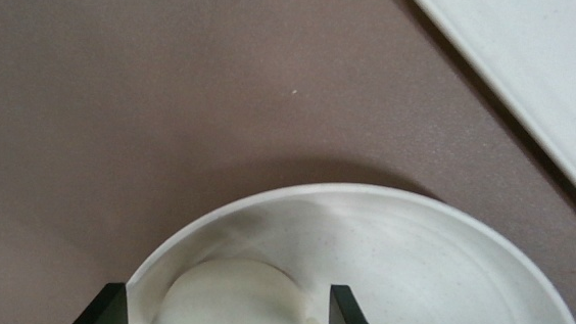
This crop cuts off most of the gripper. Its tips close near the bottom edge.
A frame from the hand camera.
Quick one: lateral offset from the jaws to the plate at 436,278? A rough figure will do.
3 in to the right
